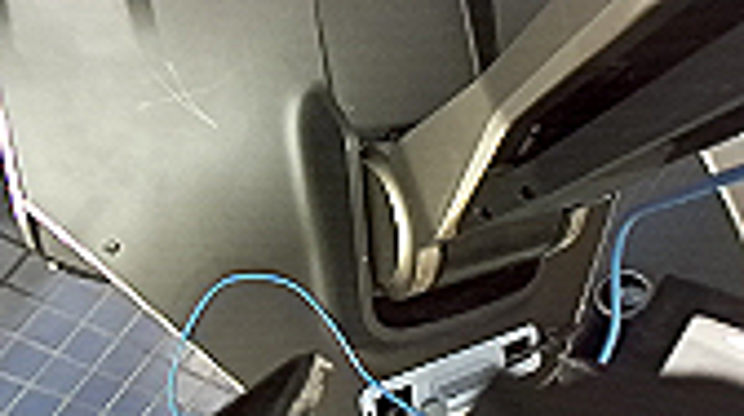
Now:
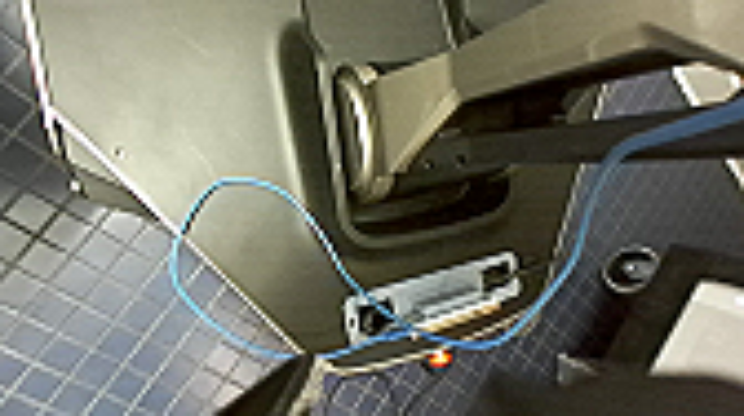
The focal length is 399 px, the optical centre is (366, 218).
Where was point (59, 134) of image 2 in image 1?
[34, 228]
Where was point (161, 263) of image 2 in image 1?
hidden
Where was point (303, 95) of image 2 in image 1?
[326, 171]
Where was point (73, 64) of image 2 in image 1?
[51, 146]
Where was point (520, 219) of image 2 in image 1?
[544, 290]
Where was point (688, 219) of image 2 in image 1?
[678, 240]
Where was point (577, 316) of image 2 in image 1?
hidden
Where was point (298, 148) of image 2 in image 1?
[318, 232]
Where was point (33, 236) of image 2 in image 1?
out of view
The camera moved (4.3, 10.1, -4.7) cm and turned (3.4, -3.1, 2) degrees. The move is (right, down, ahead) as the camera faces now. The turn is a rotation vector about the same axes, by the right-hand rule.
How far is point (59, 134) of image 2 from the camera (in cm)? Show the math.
Match in image 1: (34, 228)
Lens distortion: small
With the camera's turn undone = (34, 228) rotated by (-3.4, 3.1, -2) degrees = (69, 262)
Shift in y = 262 - 134 = 128 px
Pixels from centre = 262 - 218 = 44 px
Depth = (focal length · move down - pixels from centre · move ahead) / shift = (399 · 10.1 - 44 · (-4.7)) / 128 = (4029.9 - (-206.8)) / 128 = 4236.7 / 128 = 33.1 cm
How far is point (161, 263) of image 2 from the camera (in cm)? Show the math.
Match in image 1: hidden, so can't triangulate
Depth by eye ≈ 63.5 cm
